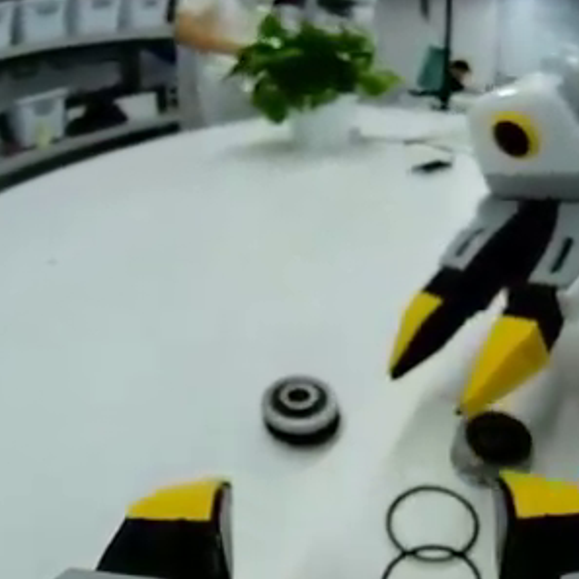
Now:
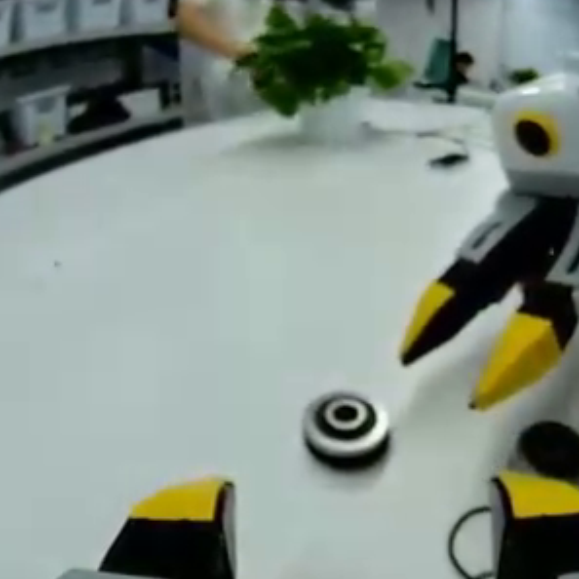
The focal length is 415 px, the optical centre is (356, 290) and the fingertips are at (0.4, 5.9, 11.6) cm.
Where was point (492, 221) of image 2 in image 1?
[474, 227]
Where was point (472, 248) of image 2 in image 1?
[456, 255]
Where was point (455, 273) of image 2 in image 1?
[440, 282]
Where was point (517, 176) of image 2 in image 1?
[498, 180]
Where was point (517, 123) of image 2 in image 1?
[495, 125]
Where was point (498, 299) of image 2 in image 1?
[484, 305]
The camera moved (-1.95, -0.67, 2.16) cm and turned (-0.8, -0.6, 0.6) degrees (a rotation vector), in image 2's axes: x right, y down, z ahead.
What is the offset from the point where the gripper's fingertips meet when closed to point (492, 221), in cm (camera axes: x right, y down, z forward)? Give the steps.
Same point in image 1: (474, 227)
Lens distortion: too large to triangulate
Depth: about 24.3 cm
Right of the camera: about 8.3 cm
Down from the camera: about -4.2 cm
From the fingertips = (right, down, depth) - fingertips = (8.3, -4.2, 24.3) - (0.4, 5.9, 11.6) = (7.9, -10.1, 12.7) cm
If I closed now, would that point be between the fingertips? no
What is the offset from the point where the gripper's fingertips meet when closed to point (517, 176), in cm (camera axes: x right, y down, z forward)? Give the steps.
Same point in image 1: (498, 180)
Lens distortion: too large to triangulate
Depth: about 22.6 cm
Right of the camera: about 9.5 cm
Down from the camera: about -6.7 cm
From the fingertips = (right, down, depth) - fingertips = (9.5, -6.7, 22.6) - (0.4, 5.9, 11.6) = (9.1, -12.6, 11.0) cm
If I closed now, would that point be between the fingertips? no
